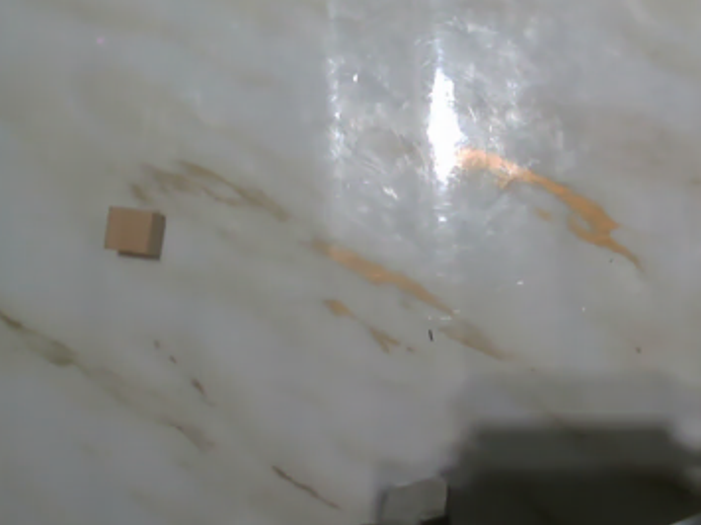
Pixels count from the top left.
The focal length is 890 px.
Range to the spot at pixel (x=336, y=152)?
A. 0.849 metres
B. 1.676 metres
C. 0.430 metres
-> C
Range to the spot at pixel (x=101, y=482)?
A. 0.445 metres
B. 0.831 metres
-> A
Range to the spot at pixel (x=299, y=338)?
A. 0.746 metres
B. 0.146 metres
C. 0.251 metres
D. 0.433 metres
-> D
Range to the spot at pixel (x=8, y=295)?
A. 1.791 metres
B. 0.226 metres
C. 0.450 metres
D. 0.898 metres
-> C
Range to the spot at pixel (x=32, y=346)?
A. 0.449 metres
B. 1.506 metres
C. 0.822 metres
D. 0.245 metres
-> A
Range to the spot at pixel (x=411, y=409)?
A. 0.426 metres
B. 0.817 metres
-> A
